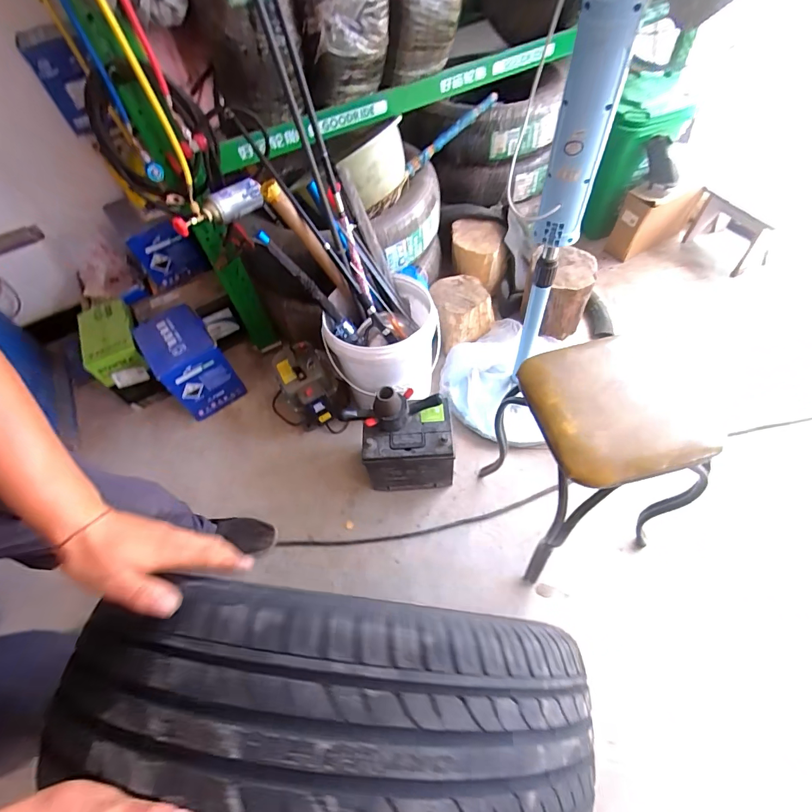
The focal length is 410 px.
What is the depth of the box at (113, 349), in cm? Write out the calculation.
Edges: (96, 302), (122, 388)
Real span ≈ 28.8 cm
Span in the image = √((122 − 96)² + (388 − 302)²) = 90 px
Depth = focal length × real span / span in the image = 410 × 28.8 / 90 = 131.2 cm
